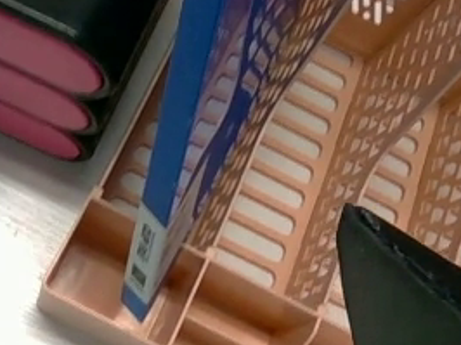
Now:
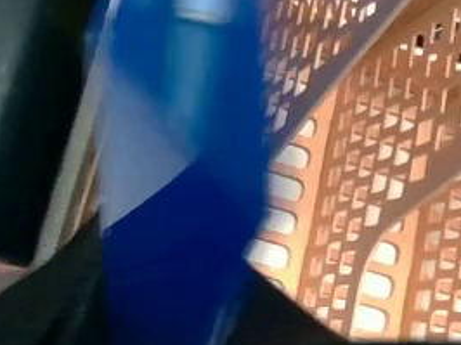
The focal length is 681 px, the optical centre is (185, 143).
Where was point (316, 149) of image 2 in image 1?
[337, 118]
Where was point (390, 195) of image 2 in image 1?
[391, 129]
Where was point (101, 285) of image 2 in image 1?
on the gripper
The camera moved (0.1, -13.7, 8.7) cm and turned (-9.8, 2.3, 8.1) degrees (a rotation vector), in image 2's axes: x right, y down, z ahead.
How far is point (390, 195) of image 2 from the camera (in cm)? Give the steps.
Same point in image 1: (391, 129)
Lens distortion: small
With the camera's turn undone = (391, 129) rotated by (9.8, -2.3, -8.1) degrees = (353, -15)
Disparity in y = -15 - 195 = -210 px
Pixels from centre = -15 - 143 = -158 px
Depth = (focal length * move down - pixels from centre * move ahead) / disparity = (681 * (-13.7) - (-158) * 8.7) / (-210) = (-9329.7 - (-1374.6)) / (-210) = -7955.1 / (-210) = 37.9 cm
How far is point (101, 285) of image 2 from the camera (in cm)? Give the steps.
Same point in image 1: it moves with the camera, so can't triangulate
Estimated depth ~ 10.1 cm
